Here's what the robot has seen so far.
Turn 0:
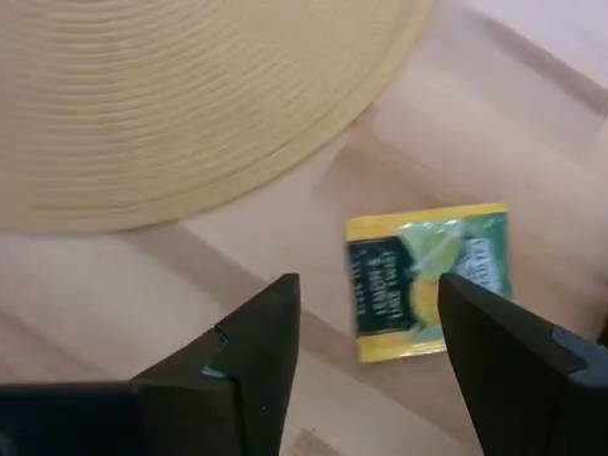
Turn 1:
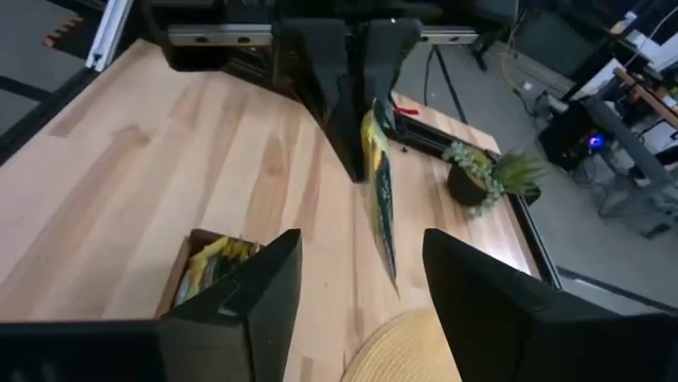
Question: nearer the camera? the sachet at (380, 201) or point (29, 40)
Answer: sachet at (380, 201)

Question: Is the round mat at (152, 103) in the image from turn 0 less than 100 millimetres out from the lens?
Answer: No.

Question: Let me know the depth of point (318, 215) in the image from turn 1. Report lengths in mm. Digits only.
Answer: 452

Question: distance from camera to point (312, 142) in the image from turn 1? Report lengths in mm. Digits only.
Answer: 542

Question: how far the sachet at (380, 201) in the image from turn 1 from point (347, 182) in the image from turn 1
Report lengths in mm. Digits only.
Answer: 377

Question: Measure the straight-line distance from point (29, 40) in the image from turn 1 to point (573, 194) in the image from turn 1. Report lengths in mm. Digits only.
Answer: 3643

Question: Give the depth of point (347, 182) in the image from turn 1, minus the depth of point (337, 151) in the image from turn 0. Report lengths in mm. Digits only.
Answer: 323

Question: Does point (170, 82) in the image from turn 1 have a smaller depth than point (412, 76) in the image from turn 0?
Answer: No.

